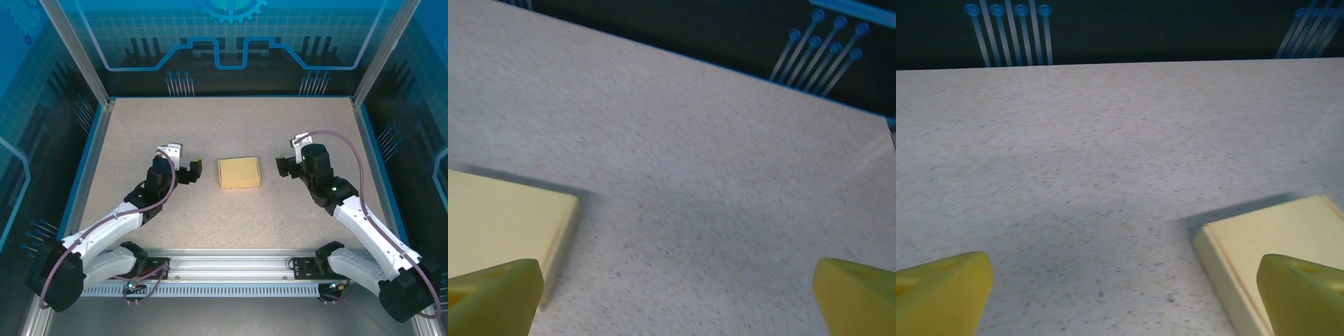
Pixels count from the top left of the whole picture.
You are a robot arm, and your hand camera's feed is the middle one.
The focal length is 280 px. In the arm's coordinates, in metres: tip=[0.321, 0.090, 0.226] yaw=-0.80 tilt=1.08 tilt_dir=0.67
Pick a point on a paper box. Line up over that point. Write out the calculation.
Paper box: pixel (504, 213)
Going straight down, the gripper lands at: (638, 330)
Offset right in the image ≈ -0.140 m
Offset up in the image ≈ 0.094 m
Image right, in the arm's axes = (cos(yaw), sin(yaw)) = (cos(-0.80), sin(-0.80)) = (0.697, -0.717)
Image up, in the arm's axes = (-sin(yaw), cos(yaw)) = (0.717, 0.697)
Move = offset right * image right + offset up * image up = -0.140 * (0.697, -0.717) + 0.094 * (0.717, 0.697) = (-0.030, 0.166) m
New position = tip + move = (0.321, 0.090) + (-0.030, 0.166) = (0.291, 0.256) m
Length of the move = sqrt((-0.030)^2 + 0.166^2) = 0.169 m
Lined up before moving (within 0.02 m)? 0.169 >= 0.02, so no
